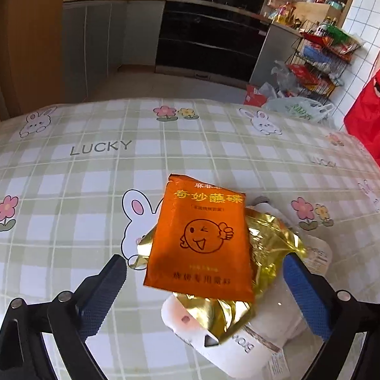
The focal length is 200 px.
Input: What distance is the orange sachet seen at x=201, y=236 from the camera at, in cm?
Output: Its depth is about 14.9 cm.
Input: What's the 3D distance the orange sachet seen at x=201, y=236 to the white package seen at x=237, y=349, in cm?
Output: ~10.8 cm
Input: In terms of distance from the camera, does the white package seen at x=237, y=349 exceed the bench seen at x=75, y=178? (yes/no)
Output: No
